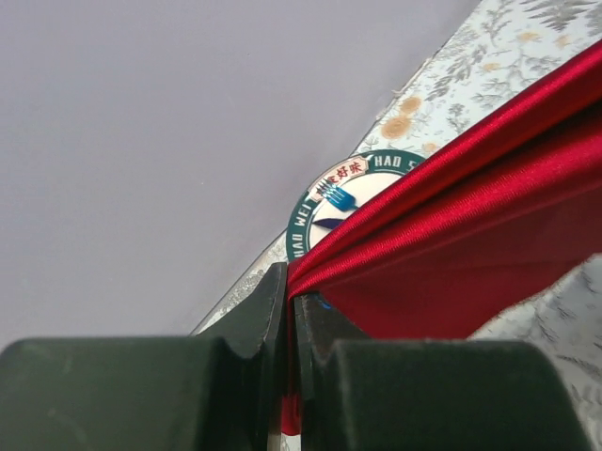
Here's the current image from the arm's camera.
Question: What's the distance from my viewpoint to the surface at <225, 222>? Round it.
Answer: 46 centimeters.

Question: Check: the surface at <80, 151> nearer than 60 centimeters to camera? Return a boolean.
Answer: True

Question: The surface at <225, 222> from the surface at <112, 25>, distance? Round it.
Answer: 24 centimeters.

Question: What's the camera's distance to the surface at <489, 205>? Round it.
Answer: 10 centimeters.

